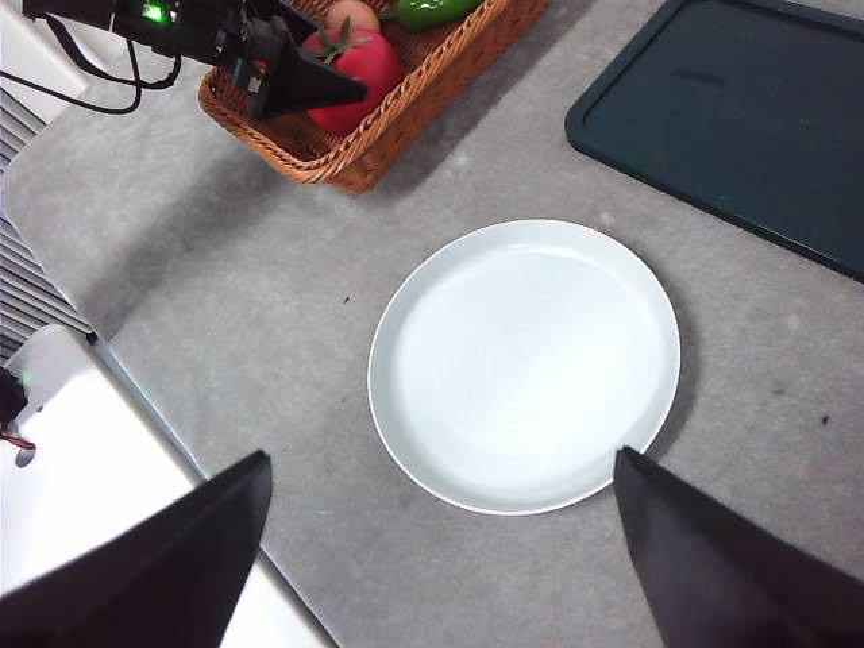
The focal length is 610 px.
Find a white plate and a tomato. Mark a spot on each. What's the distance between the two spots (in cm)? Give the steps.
White plate: at (527, 366), depth ≈ 36.7 cm
Tomato: at (354, 61), depth ≈ 43.7 cm
Offset across the image ≈ 24.2 cm
Depth offset = 43.7 - 36.7 = 7.0 cm
Distance = √(offset across the image² + depth offset²) = √(24.2² + 7.0²) = 25.2 cm
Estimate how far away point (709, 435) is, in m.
0.320
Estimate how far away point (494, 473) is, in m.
0.345
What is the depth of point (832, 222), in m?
0.341
